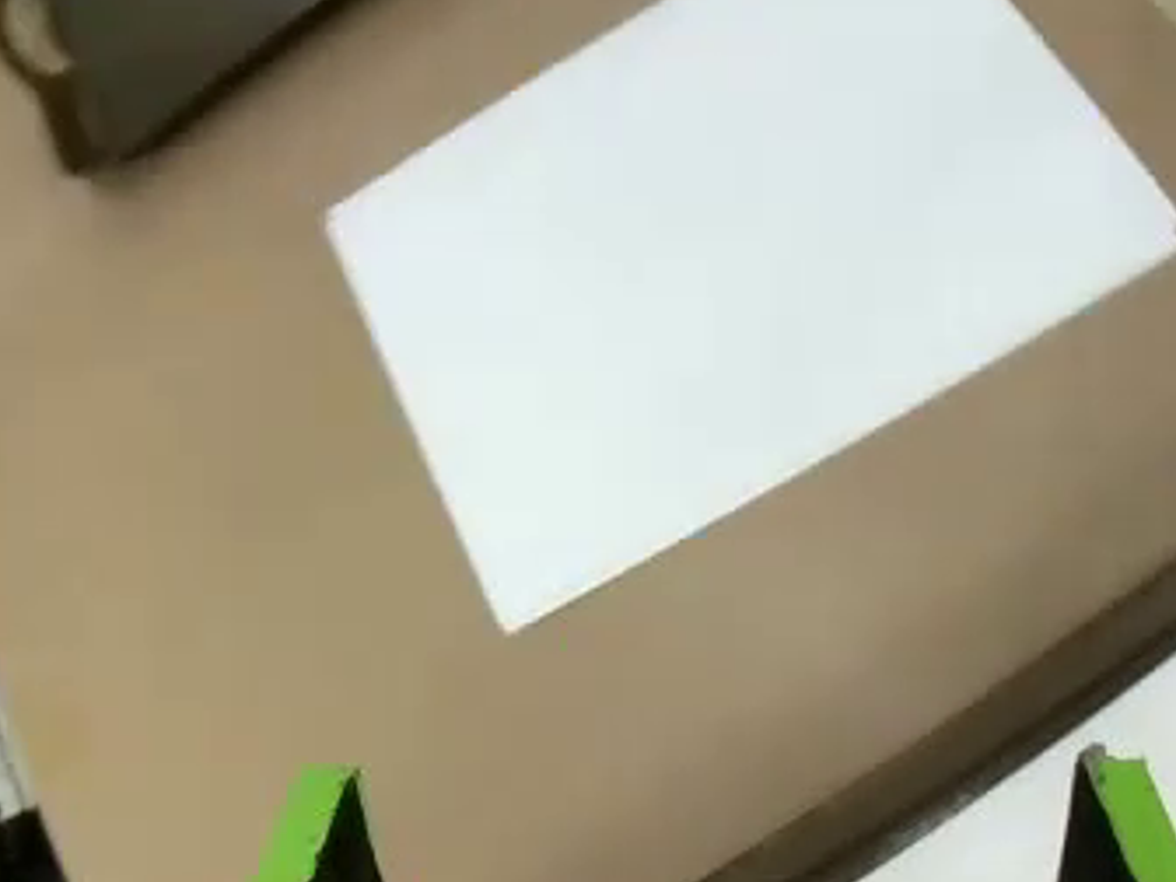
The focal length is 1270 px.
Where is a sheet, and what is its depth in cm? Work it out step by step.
Position in the image: (750, 225)
Endpoints: (410, 425), (1046, 50)
Span in the image = sqrt((1046 - 410)^2 + (425 - 50)^2) = 738 px
Physical span ≈ 30.1 cm
Distance = focal length * physical span / span in the image = 1270 * 30.1 / 738 = 51.8 cm
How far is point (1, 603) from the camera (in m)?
0.531
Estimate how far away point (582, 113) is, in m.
0.529
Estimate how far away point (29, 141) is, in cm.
61.3
